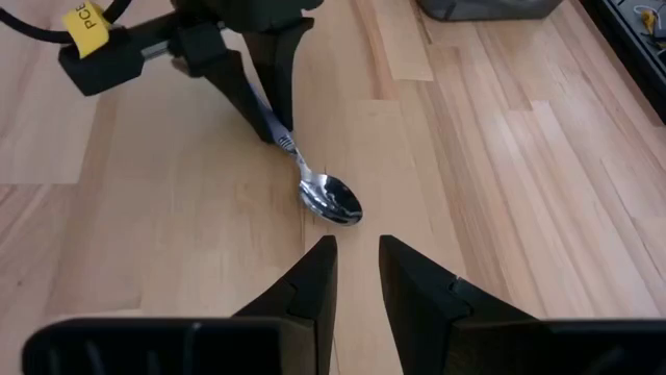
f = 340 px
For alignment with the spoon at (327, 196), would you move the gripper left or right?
Pretty sure it's left.
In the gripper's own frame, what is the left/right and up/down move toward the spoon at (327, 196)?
Shift 1.3 cm to the left and 2.6 cm down.
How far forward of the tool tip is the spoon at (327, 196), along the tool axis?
Approx. 11.1 cm.
